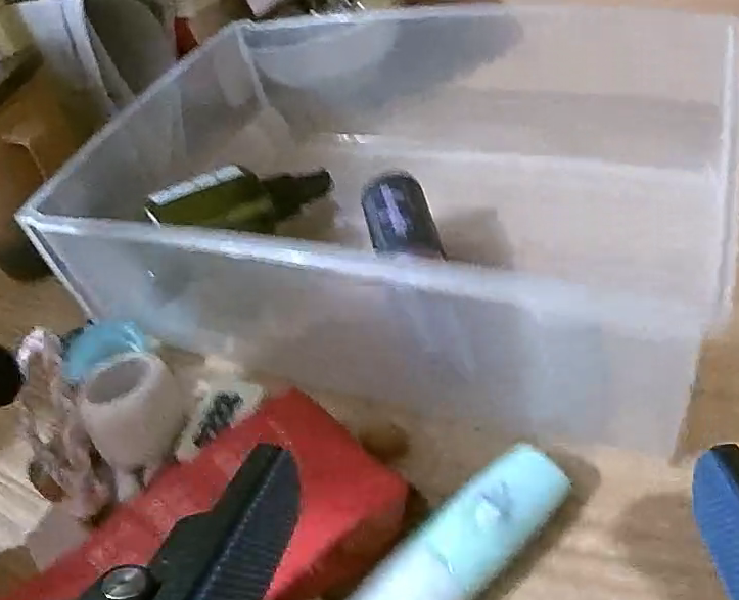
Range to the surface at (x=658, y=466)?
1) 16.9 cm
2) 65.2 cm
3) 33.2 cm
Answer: 1)
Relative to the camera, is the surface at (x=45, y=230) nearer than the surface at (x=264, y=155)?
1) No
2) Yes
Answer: 2)
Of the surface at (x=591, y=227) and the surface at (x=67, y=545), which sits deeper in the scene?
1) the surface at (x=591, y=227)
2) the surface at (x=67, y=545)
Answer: 1)
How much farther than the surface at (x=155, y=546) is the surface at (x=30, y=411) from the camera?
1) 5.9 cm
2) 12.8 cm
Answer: 1)
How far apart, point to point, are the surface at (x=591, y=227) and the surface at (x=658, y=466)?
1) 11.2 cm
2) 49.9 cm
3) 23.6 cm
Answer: 1)
